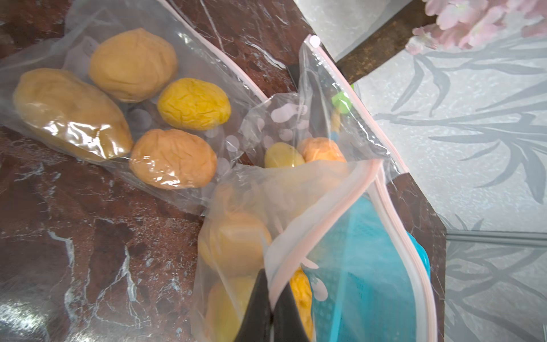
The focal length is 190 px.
**Question:** Give me the depth of point (491,21). A rough figure will do.
**Answer:** Approximately 22 cm

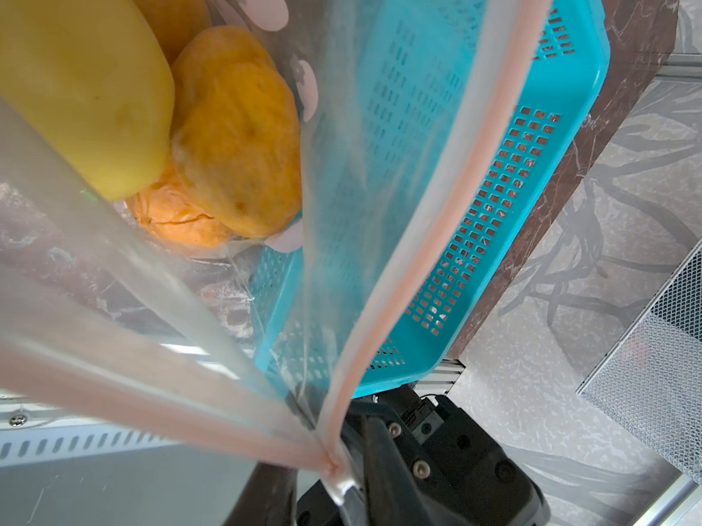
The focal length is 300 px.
**Question:** Give me the depth of point (625,517). A rough figure will do.
**Answer:** Approximately 57 cm

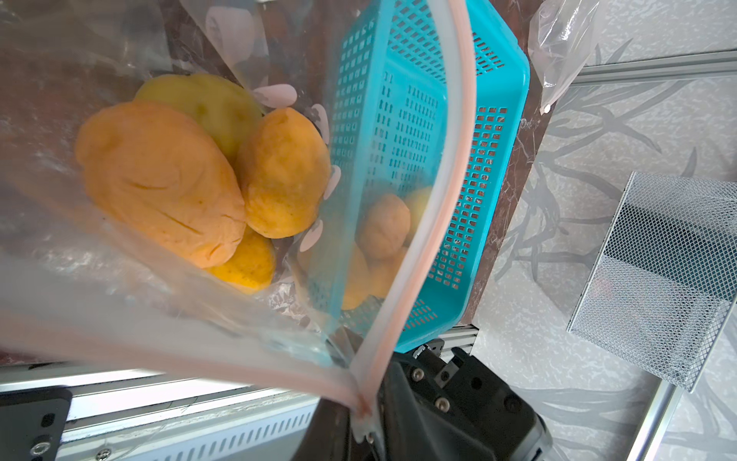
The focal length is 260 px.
**Question:** Give me the depth of point (217,403). A rough figure will do.
**Answer:** Approximately 29 cm

